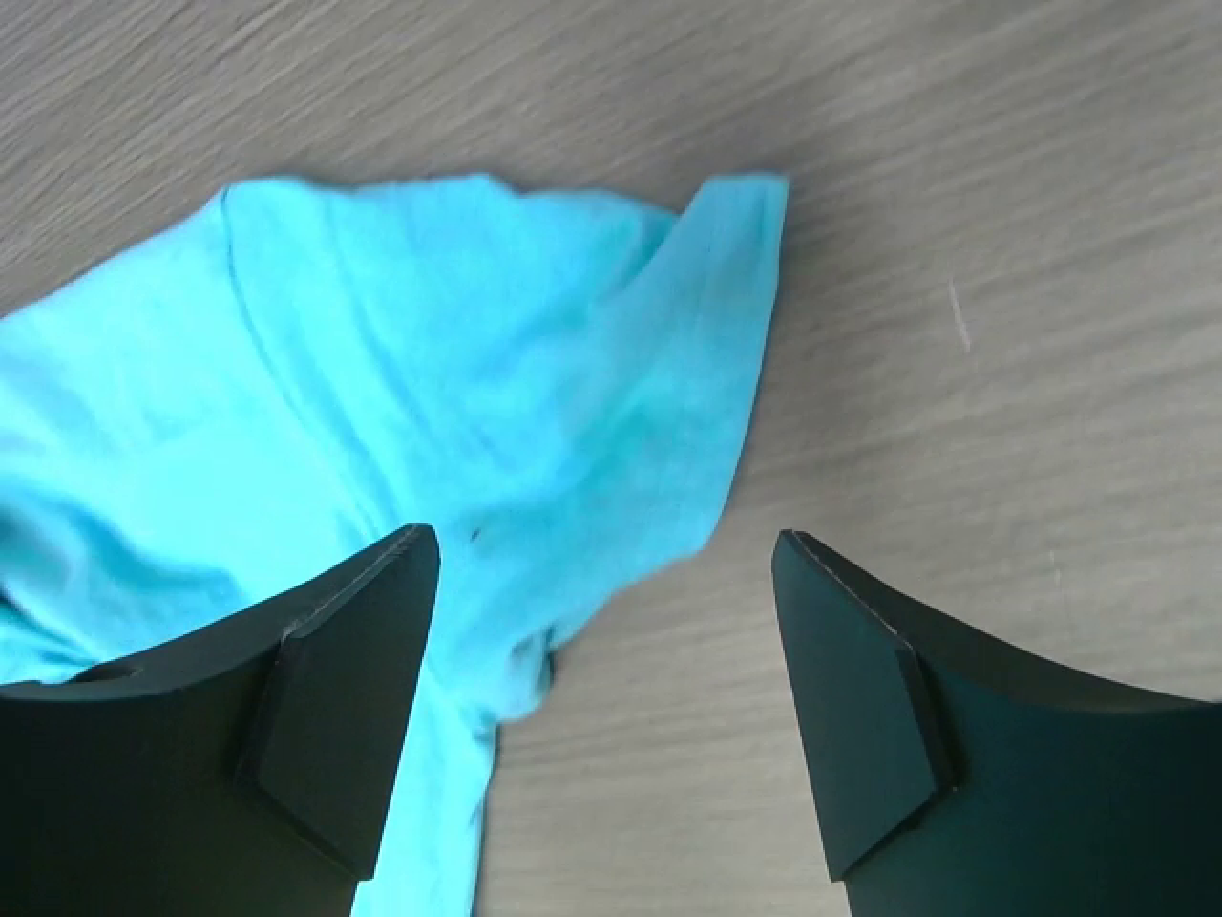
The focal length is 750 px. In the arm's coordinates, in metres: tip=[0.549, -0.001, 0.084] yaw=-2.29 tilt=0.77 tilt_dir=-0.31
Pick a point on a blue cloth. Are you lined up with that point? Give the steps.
Blue cloth: at (316, 367)
Spot straight below the gripper: (677, 490)
Offset right in the picture ~ -0.111 m
Offset up in the picture ~ 0.029 m
Picture right, in the arm's axes = (cos(yaw), sin(yaw)) = (cos(-2.29), sin(-2.29)) = (-0.659, -0.752)
Picture up, in the arm's axes = (-sin(yaw), cos(yaw)) = (0.752, -0.659)
Move = offset right * picture right + offset up * picture up = -0.111 * (-0.659, -0.752) + 0.029 * (0.752, -0.659) = (0.095, 0.064) m
New position = tip + move = (0.549, -0.001) + (0.095, 0.064) = (0.644, 0.063) m
Length of the move = sqrt(0.095**2 + 0.064**2) = 0.115 m
Lined up (within 0.02 m)? 0.115 >= 0.02, so no
